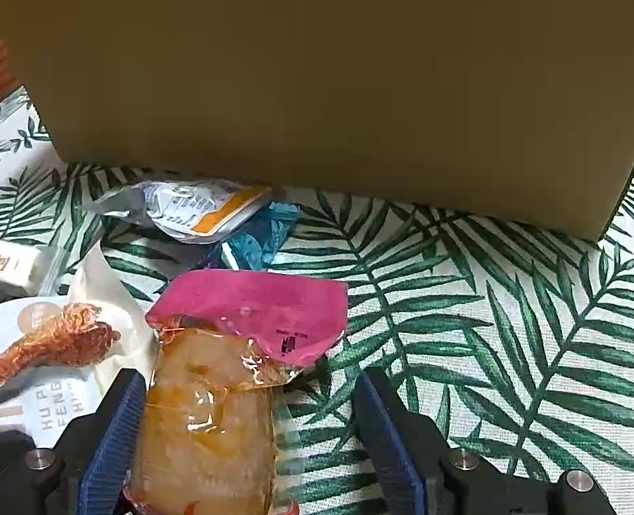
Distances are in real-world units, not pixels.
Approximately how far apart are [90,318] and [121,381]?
39 millimetres

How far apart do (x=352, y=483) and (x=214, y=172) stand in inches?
6.19

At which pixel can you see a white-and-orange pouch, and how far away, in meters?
(192, 212), 0.163 meters

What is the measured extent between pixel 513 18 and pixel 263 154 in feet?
0.400

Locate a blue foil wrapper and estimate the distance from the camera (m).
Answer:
(261, 240), 0.158 m

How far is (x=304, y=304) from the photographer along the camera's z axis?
0.120 m

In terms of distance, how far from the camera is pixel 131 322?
13.5 cm

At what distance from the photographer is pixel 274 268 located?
6.42 inches

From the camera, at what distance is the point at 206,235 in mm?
151

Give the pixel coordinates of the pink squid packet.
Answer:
(220, 472)

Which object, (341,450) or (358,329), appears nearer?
(341,450)

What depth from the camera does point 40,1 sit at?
137 mm

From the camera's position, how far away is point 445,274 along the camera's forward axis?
0.514 feet

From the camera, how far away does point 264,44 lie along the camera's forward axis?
142 millimetres

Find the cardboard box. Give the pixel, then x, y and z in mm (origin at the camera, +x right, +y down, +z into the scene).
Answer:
[330,68], at (7, -69, 144)

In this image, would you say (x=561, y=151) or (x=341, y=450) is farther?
(x=561, y=151)

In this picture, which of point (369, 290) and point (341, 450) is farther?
point (369, 290)

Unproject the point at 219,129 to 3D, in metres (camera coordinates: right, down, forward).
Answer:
(-0.043, -0.058, 0.181)

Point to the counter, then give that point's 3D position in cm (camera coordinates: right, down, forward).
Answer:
(569, 349), at (9.3, 3.2, 13.1)

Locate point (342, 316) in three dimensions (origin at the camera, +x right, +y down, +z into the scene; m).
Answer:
(0.007, 0.017, 0.120)

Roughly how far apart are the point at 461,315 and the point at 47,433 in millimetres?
149

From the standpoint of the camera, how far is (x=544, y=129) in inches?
5.33
